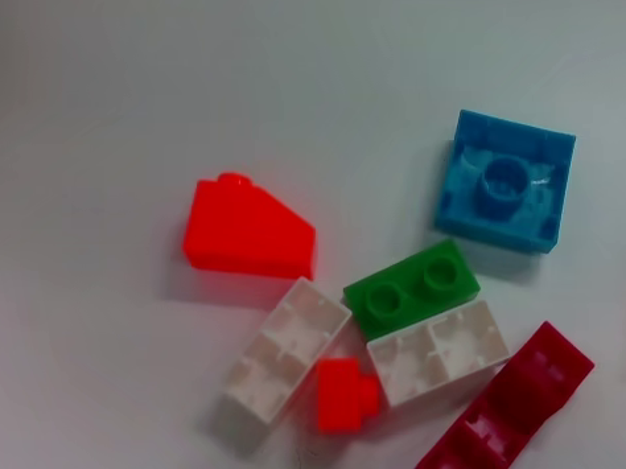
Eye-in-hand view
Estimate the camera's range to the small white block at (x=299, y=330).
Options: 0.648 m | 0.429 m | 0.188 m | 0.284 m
0.188 m
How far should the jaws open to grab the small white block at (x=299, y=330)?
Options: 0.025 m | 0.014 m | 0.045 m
0.014 m
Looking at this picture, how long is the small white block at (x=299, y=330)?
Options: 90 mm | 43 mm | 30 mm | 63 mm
30 mm
